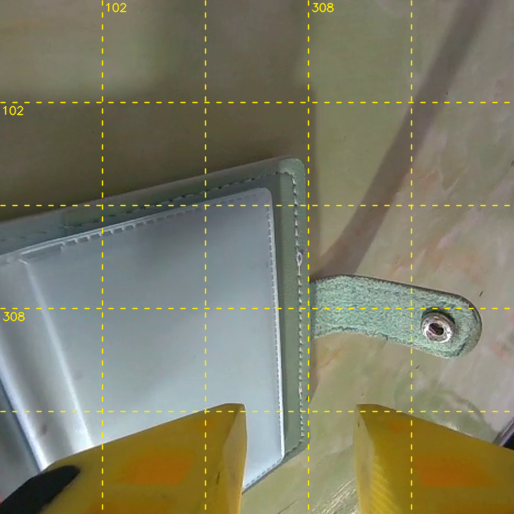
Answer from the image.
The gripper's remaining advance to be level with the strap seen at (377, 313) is 4.4 cm.
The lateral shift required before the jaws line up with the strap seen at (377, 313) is 2.4 cm right.
